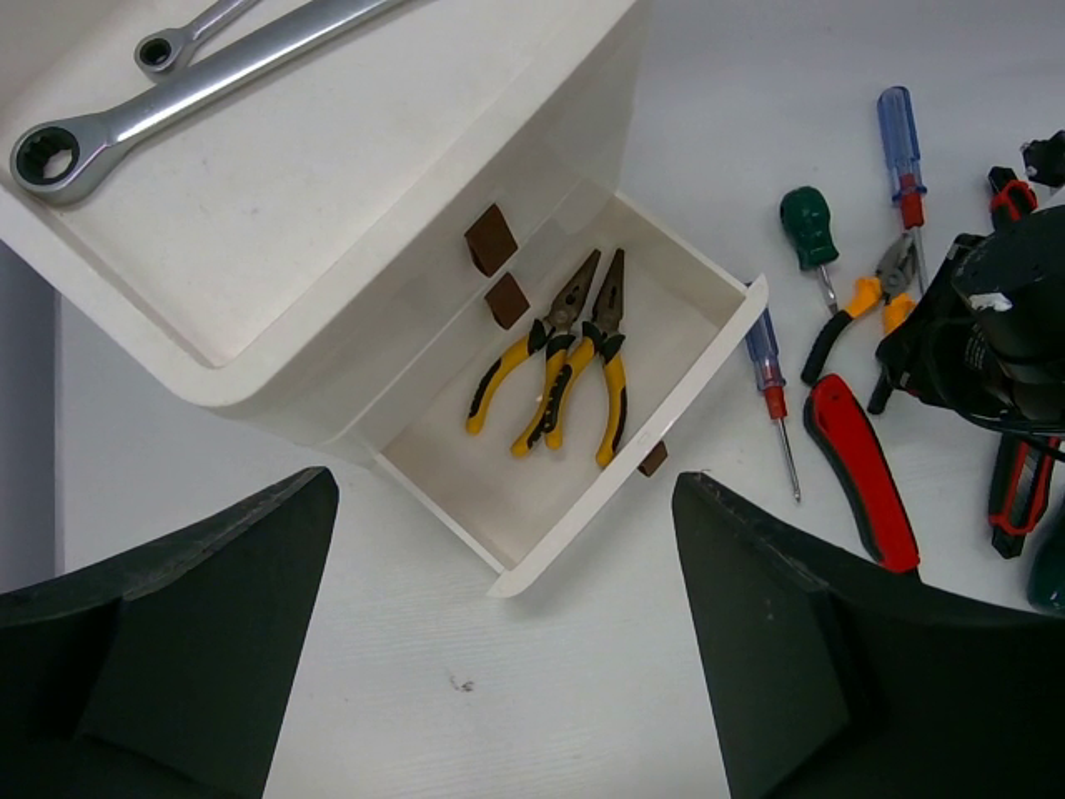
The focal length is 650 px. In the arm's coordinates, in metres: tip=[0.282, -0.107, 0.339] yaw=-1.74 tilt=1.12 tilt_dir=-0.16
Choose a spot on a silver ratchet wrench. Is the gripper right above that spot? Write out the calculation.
Silver ratchet wrench: pixel (64, 157)
Spot straight below the gripper: (526, 543)
Offset right in the image ≈ -0.189 m
Offset up in the image ≈ 0.147 m
Image right, in the arm's axes = (cos(yaw), sin(yaw)) = (cos(-1.74), sin(-1.74)) = (-0.168, -0.986)
Image up, in the arm's axes = (-sin(yaw), cos(yaw)) = (0.986, -0.168)
Move = offset right × image right + offset up × image up = -0.189 × (-0.168, -0.986) + 0.147 × (0.986, -0.168) = (0.177, 0.162) m
New position = tip + move = (0.282, -0.107) + (0.177, 0.162) = (0.459, 0.055) m
Length of the move = √(0.177² + 0.162²) = 0.240 m
Lined up (within 0.02 m)? 0.240 ≥ 0.02, so no
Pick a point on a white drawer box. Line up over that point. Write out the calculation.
White drawer box: pixel (272, 253)
Spot straight below the gripper: (526, 543)
Offset right in the image ≈ -0.098 m
Offset up in the image ≈ 0.102 m
Image right, in the arm's axes = (cos(yaw), sin(yaw)) = (cos(-1.74), sin(-1.74)) = (-0.168, -0.986)
Image up, in the arm's axes = (-sin(yaw), cos(yaw)) = (0.986, -0.168)
Move = offset right × image right + offset up × image up = -0.098 × (-0.168, -0.986) + 0.102 × (0.986, -0.168) = (0.117, 0.079) m
New position = tip + move = (0.282, -0.107) + (0.117, 0.079) = (0.399, -0.028) m
Length of the move = √(0.117² + 0.079²) = 0.141 m
Lined up before moving (within 0.02 m)? 0.141 ≥ 0.02, so no
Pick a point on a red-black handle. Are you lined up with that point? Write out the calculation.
Red-black handle: pixel (837, 423)
Spot straight below the gripper: (526, 543)
Offset right in the image ≈ 0.218 m
Offset up in the image ≈ 0.081 m
Image right, in the arm's axes = (cos(yaw), sin(yaw)) = (cos(-1.74), sin(-1.74)) = (-0.168, -0.986)
Image up, in the arm's axes = (-sin(yaw), cos(yaw)) = (0.986, -0.168)
Move = offset right × image right + offset up × image up = 0.218 × (-0.168, -0.986) + 0.081 × (0.986, -0.168) = (0.043, -0.229) m
New position = tip + move = (0.282, -0.107) + (0.043, -0.229) = (0.325, -0.336) m
Length of the move = √(0.043² + (-0.229)²) = 0.233 m
Lined up (within 0.02 m)? 0.233 ≥ 0.02, so no
